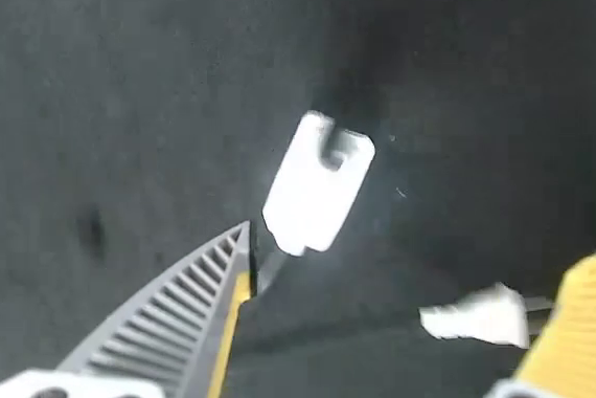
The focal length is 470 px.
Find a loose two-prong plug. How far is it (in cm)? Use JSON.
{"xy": [474, 315], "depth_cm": 22.3}
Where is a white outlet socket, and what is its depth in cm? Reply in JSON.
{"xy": [317, 184], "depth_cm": 19.2}
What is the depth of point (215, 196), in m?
0.216
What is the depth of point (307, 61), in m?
0.197
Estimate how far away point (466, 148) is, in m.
0.203
